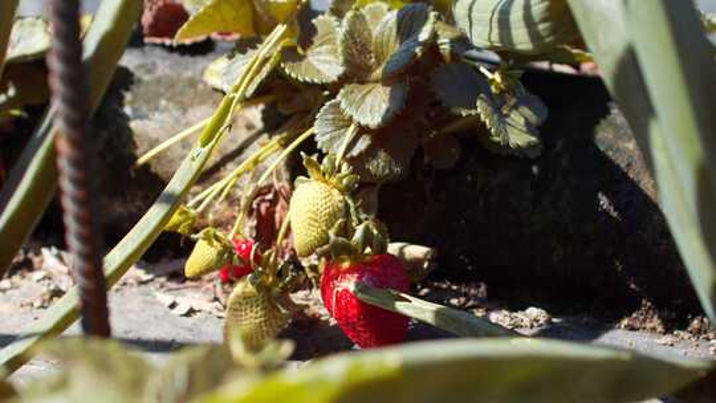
The physical length of the strawberry calyx at (329, 172) comes to roughly 0.9 inches.
The true width of the red ripe strawberry at (358, 310) is 1.5 inches.
In reality, the large stone at (552, 211) is 5.2 inches wide.
From the image, the width of the serrated green leaf at (387, 153) is estimated at 1.2 inches.
Edge to edge, the strawberry leaf at (512, 123) spans 1.2 inches.
